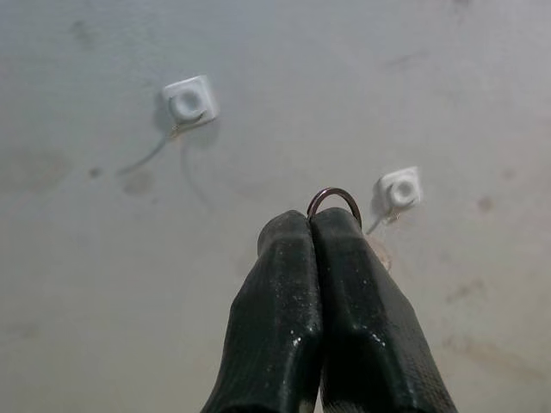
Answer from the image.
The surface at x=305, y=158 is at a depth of 40.0 cm.
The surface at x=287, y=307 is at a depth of 5.8 cm.
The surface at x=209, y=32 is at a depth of 35.5 cm.
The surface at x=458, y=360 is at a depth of 50.2 cm.
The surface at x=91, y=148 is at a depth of 36.6 cm.
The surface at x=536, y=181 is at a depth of 45.8 cm.
